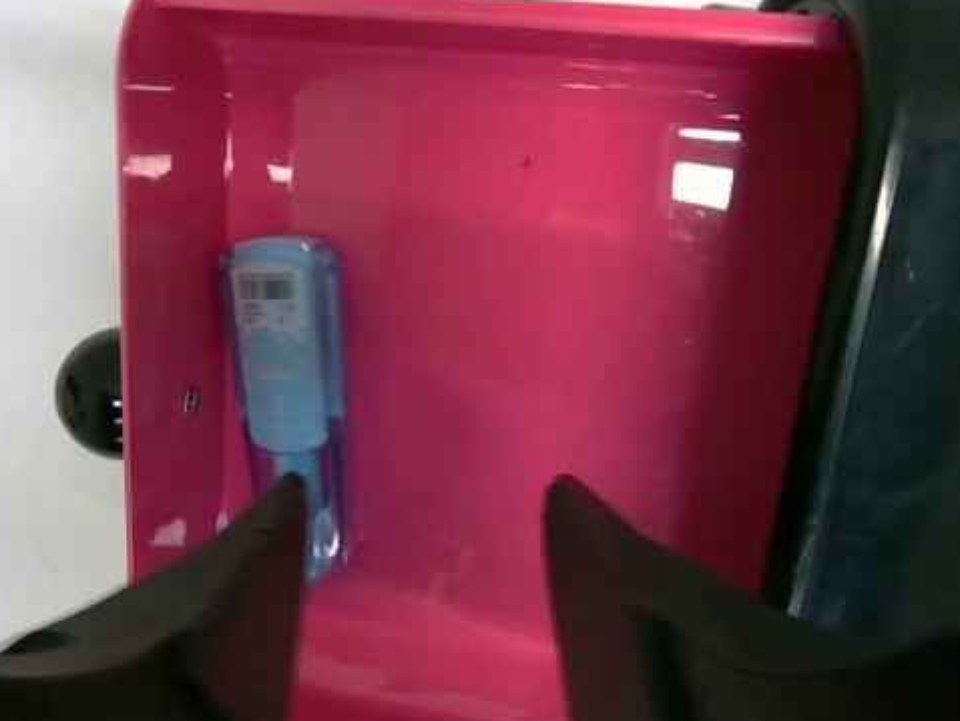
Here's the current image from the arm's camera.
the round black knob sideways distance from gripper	Left 0.077 m.
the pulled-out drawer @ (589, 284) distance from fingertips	0.059 m.
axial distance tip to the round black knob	0.034 m.
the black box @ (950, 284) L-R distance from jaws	Right 0.078 m.
